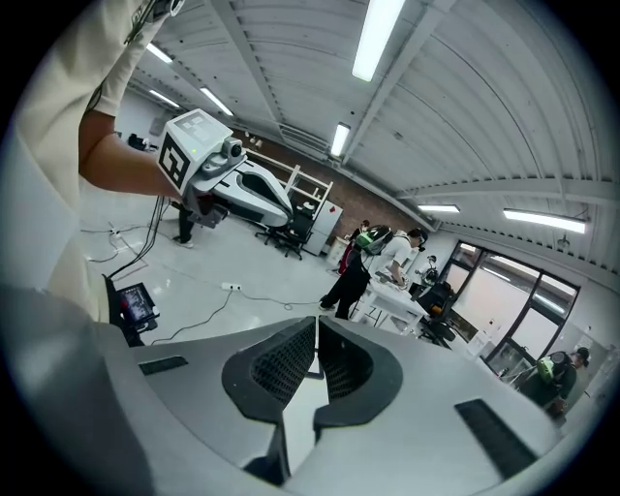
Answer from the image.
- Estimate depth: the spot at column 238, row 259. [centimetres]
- Approximately 223.9 cm.
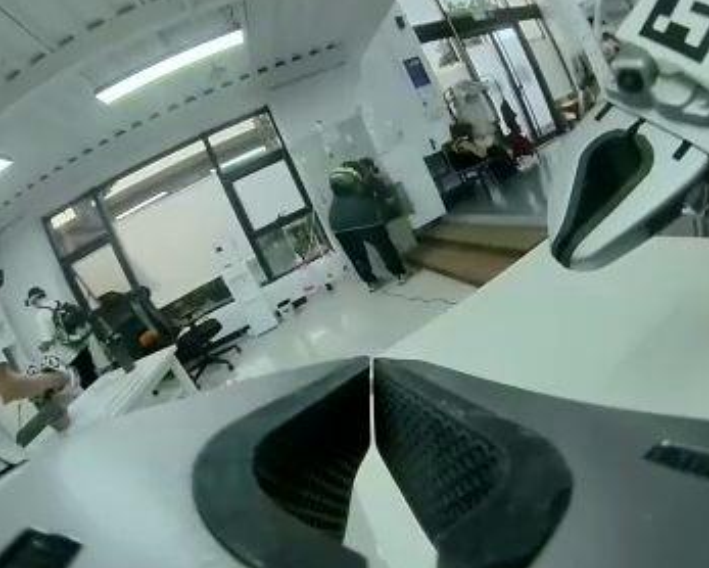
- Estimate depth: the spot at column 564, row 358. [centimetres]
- Approximately 49.1 cm.
